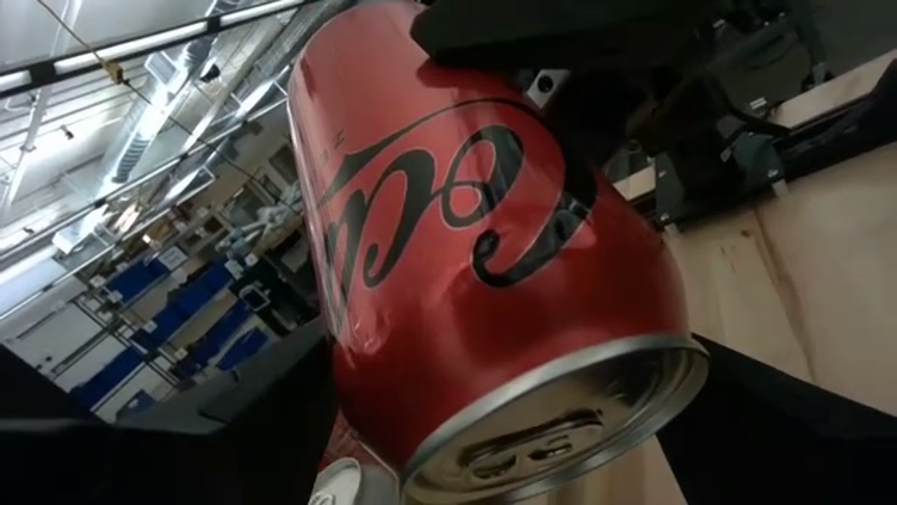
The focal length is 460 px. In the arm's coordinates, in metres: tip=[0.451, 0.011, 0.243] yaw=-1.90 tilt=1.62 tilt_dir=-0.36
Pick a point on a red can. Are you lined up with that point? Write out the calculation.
Red can: at (522, 359)
Spot straight below the gripper: (493, 335)
Offset right in the image ≈ 0.010 m
Offset up in the image ≈ -0.041 m
Image right, in the arm's axes = (cos(yaw), sin(yaw)) = (cos(-1.90), sin(-1.90)) = (-0.323, -0.946)
Image up, in the arm's axes = (-sin(yaw), cos(yaw)) = (0.946, -0.323)
Move = offset right × image right + offset up × image up = 0.010 × (-0.323, -0.946) + (-0.041) × (0.946, -0.323) = (-0.042, 0.004) m
Goal = tip + move = (0.451, 0.011) + (-0.042, 0.004) = (0.409, 0.015) m
Distance to move = √((-0.042)² + 0.004²) = 0.042 m
Lined up (within 0.02 m)? 0.042 ≥ 0.02, so no
